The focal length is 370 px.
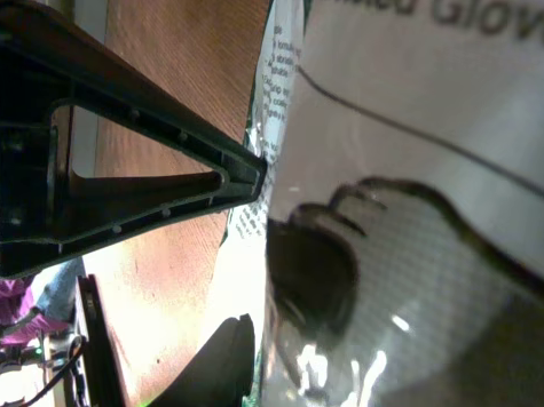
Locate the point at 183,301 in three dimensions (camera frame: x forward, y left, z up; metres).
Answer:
(0.214, 0.050, -0.056)

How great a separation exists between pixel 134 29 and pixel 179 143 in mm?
211

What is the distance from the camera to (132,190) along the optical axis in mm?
122

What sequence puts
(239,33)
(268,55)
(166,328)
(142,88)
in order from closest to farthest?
(142,88), (268,55), (239,33), (166,328)

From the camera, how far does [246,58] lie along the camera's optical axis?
0.142 metres

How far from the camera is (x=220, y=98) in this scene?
0.161m

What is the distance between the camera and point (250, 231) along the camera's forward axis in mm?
140

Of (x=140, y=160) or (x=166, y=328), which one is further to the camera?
(x=140, y=160)

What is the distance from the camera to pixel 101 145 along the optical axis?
0.409 m

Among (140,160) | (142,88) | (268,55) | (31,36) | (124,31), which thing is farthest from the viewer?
(124,31)

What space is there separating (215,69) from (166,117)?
0.235 ft

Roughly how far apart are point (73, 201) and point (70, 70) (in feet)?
0.155

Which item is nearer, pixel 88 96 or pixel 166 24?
pixel 88 96

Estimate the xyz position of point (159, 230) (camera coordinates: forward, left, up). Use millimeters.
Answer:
(244, 73, -18)

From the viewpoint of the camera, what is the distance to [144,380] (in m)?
0.303

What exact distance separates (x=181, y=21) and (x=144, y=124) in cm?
12.1

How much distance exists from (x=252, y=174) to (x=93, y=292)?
17.77 inches

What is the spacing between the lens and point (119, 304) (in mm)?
371

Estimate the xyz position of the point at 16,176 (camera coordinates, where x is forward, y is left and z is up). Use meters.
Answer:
(0.095, 0.064, 0.007)

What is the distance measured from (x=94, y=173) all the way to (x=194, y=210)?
0.378 meters

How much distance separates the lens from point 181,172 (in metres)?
0.207

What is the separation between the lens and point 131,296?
0.326m

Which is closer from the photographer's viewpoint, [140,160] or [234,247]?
[234,247]
